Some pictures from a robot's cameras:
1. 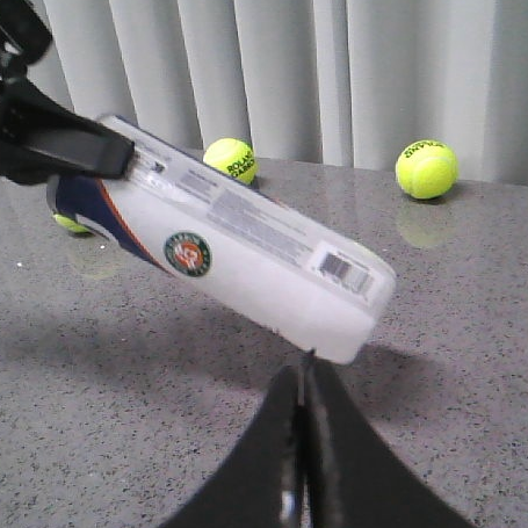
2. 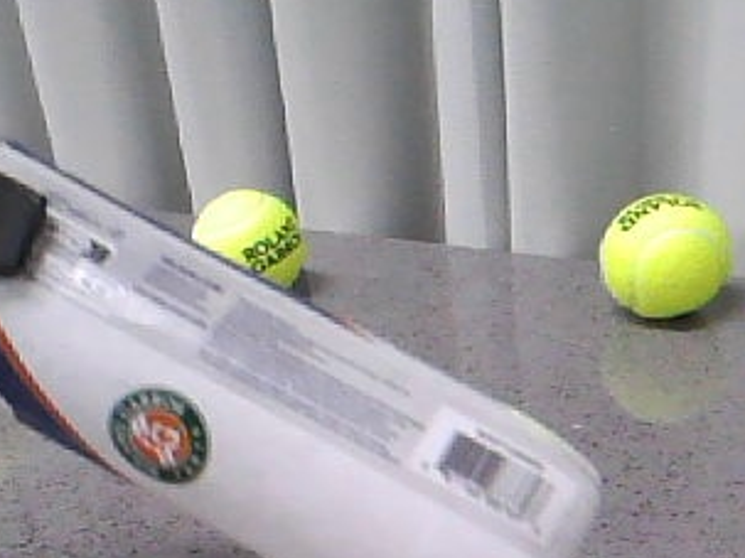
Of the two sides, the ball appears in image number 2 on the right.
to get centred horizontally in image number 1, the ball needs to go left.
